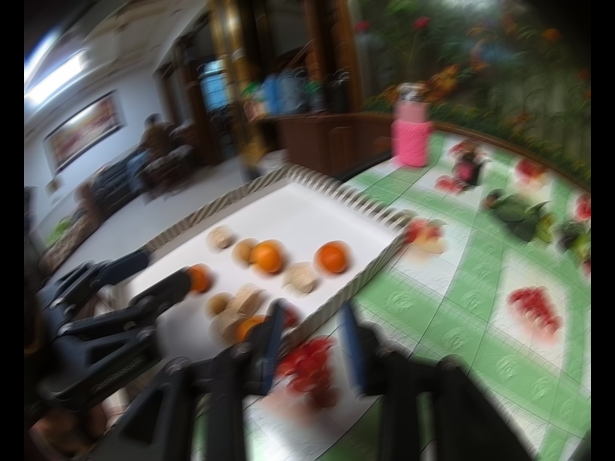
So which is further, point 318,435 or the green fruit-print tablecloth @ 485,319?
The green fruit-print tablecloth @ 485,319
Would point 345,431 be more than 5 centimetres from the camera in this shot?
Yes
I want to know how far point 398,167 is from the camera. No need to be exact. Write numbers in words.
Forty-three centimetres
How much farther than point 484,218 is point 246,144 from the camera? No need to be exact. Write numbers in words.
One hundred seventy-four centimetres
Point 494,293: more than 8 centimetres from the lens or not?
Yes
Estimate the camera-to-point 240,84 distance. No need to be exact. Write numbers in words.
One hundred fifty centimetres
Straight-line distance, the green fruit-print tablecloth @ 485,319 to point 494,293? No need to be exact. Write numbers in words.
Four centimetres
